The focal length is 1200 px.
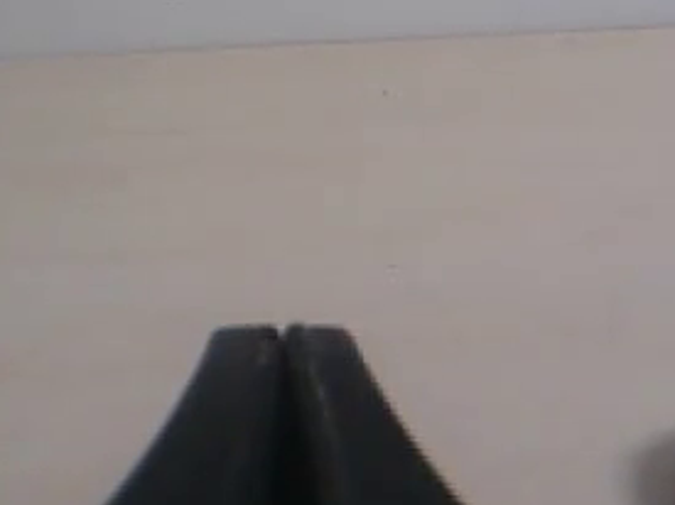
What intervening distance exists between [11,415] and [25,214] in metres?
0.13

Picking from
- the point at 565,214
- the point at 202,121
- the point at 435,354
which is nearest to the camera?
the point at 435,354

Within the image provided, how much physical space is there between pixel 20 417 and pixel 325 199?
0.562 ft

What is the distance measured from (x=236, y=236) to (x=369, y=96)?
0.14 metres

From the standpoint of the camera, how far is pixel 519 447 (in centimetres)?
40.6

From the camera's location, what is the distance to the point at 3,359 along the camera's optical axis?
0.44 m

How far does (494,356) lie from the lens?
0.44 meters

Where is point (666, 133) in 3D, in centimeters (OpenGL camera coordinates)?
(15.5, 5.7, -57.5)

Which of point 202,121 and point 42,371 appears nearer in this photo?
point 42,371

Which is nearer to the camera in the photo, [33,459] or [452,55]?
[33,459]

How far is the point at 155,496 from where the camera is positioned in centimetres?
8.6

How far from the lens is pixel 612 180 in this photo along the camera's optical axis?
0.54 meters

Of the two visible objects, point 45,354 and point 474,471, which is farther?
point 45,354

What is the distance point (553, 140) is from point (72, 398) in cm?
26.2

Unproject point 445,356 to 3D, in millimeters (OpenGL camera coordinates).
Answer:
(38, -37, -444)

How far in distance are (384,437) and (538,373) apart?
34.7cm

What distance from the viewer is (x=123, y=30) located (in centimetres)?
64.1

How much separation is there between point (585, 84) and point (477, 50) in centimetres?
6.8

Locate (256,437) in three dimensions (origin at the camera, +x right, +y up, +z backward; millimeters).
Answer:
(-6, -14, -95)

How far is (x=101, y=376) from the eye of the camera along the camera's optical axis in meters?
0.44

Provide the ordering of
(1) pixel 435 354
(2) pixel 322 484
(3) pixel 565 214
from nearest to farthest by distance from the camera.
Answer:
(2) pixel 322 484, (1) pixel 435 354, (3) pixel 565 214

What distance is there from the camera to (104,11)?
632 millimetres

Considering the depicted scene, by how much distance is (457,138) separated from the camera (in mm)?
575
